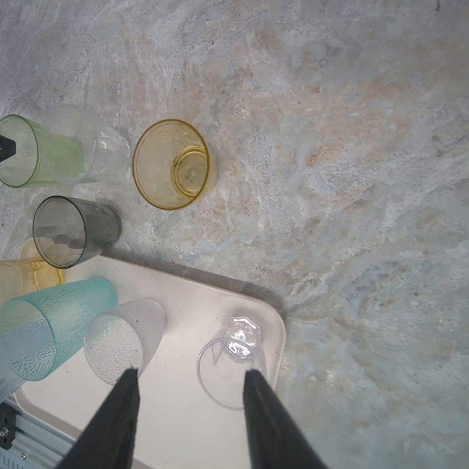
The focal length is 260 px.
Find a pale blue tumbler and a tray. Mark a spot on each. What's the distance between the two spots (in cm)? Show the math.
Pale blue tumbler: at (43, 319), depth ≈ 25.0 cm
Tray: at (189, 432), depth ≈ 34.5 cm
Difference across the image ≈ 21.5 cm
Depth difference = 34.5 − 25.0 = 9.5 cm
Straight-line distance = √(difference across the image² + depth difference²) = √(21.5² + 9.5²) = 23.5 cm
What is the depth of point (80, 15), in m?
0.34
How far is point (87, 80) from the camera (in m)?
0.35
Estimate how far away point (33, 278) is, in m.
0.34
